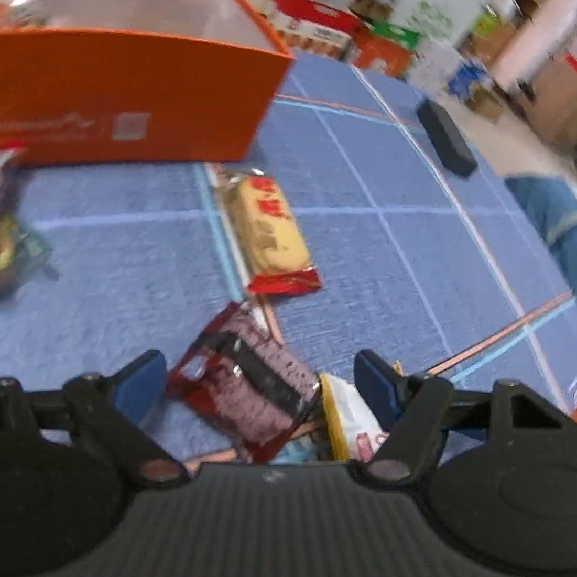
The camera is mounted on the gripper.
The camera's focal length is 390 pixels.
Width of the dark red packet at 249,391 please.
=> approximately 6.7 cm
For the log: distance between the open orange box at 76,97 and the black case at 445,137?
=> approximately 48.6 cm
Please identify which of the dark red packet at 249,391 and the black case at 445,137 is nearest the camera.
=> the dark red packet
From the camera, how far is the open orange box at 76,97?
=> approximately 20.0 cm
